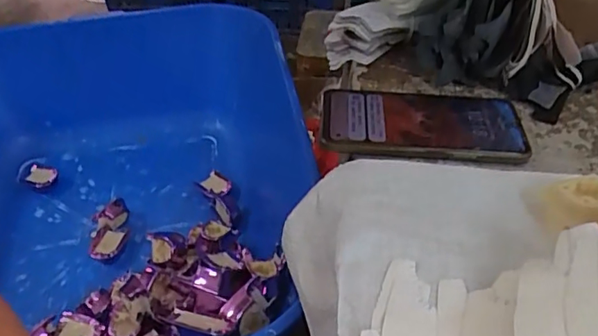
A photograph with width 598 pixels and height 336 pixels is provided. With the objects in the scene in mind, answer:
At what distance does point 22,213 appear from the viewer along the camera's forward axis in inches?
29.57

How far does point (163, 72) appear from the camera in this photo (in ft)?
2.762

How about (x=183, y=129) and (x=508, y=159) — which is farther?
(x=183, y=129)

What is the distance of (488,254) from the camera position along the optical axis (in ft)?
1.148

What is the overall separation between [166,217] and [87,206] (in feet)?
0.362

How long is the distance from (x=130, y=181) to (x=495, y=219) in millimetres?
556

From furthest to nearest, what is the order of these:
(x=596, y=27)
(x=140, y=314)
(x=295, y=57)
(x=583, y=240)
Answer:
(x=295, y=57)
(x=596, y=27)
(x=140, y=314)
(x=583, y=240)

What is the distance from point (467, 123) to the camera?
446 mm

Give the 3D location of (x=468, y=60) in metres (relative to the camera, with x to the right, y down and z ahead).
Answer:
(0.157, -0.100, 0.504)

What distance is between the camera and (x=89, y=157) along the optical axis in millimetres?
809

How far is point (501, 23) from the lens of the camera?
495mm

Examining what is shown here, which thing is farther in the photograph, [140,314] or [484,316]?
[140,314]

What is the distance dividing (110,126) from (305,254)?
573 mm

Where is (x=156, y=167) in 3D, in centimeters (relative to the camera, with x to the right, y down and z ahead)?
(-20.8, -0.1, 79.1)

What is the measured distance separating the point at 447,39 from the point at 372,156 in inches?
5.85

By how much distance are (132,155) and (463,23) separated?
0.536 m

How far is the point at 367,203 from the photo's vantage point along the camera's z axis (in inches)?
14.96

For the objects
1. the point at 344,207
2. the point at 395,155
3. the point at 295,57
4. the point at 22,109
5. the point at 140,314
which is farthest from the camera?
the point at 295,57

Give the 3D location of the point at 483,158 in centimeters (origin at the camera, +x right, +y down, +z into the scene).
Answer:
(14.3, -0.7, 42.1)

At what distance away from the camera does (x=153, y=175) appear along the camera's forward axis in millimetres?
778

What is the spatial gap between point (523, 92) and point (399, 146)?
0.150m

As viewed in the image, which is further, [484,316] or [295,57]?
[295,57]

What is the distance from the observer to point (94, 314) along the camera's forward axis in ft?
1.867
